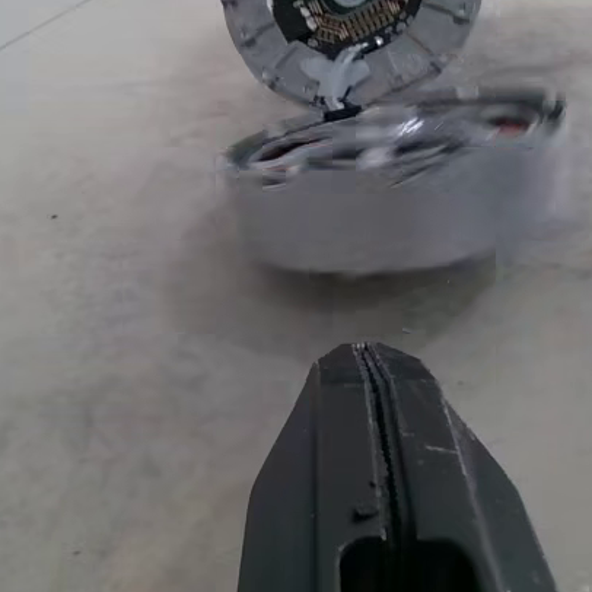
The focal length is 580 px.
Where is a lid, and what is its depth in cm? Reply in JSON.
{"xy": [369, 29], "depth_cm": 18.9}
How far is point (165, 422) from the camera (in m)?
0.132
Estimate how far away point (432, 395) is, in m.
0.074
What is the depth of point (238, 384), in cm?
13.7
